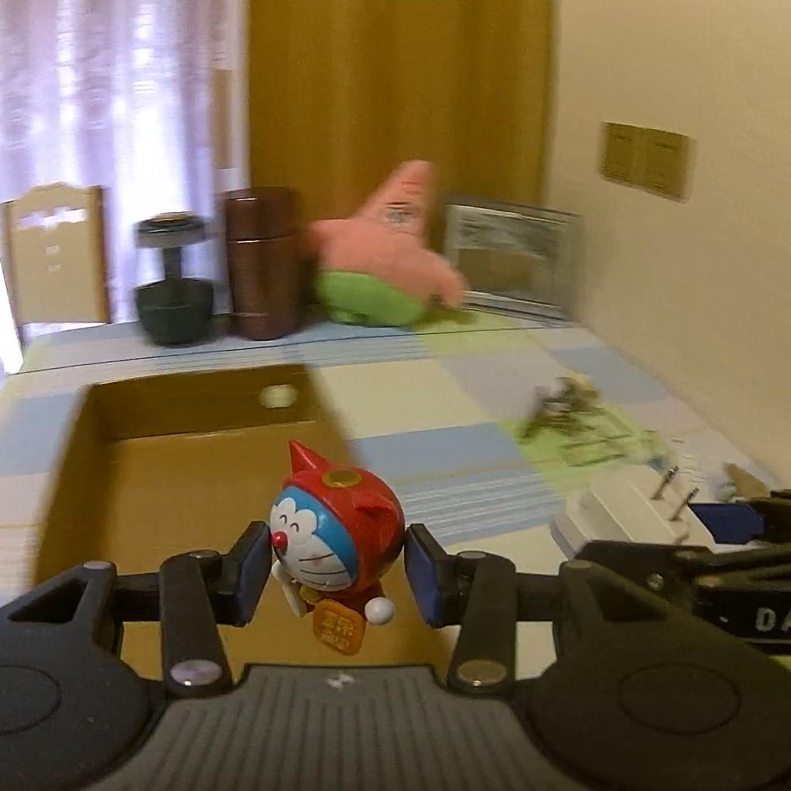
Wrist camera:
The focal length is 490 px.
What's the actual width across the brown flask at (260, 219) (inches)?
3.9 inches.
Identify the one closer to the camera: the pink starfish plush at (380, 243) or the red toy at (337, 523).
The red toy.
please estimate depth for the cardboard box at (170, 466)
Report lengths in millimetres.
407 millimetres.
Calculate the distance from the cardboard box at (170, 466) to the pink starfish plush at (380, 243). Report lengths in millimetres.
385 millimetres.
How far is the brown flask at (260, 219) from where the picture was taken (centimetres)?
56.4 centimetres.
